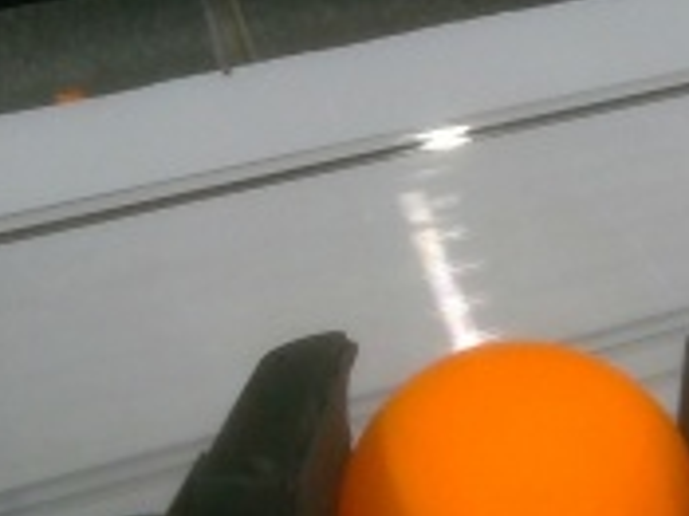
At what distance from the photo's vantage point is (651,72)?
0.25 meters

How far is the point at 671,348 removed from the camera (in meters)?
0.19

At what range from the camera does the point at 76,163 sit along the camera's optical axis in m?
0.24

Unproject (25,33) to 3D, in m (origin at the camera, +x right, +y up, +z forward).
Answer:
(-0.436, 0.307, 1.271)

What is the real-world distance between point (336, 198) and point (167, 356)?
0.06m

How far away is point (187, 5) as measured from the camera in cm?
129.4

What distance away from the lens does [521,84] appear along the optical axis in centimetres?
25.1

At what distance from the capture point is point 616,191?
22.0 centimetres

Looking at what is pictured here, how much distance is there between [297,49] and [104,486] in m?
1.11

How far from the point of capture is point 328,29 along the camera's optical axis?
4.148 feet

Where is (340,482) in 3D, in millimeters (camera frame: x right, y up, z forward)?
(0, -23, 88)

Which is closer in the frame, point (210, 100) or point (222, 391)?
point (222, 391)

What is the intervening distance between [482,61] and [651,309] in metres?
0.10

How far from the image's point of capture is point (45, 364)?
0.20 meters

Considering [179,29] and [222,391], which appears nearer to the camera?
[222,391]

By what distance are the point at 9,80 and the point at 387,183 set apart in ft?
3.65

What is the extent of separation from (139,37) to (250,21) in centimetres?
15.4

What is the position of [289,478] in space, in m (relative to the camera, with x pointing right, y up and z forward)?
(-0.004, -0.018, 0.071)

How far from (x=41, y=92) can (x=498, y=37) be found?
1.05m

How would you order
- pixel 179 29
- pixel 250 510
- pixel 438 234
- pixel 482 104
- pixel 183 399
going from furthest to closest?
pixel 179 29 > pixel 482 104 > pixel 438 234 > pixel 183 399 > pixel 250 510

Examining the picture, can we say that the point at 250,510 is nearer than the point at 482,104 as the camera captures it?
Yes

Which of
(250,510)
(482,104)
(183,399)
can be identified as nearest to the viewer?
(250,510)

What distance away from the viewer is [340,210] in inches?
8.71
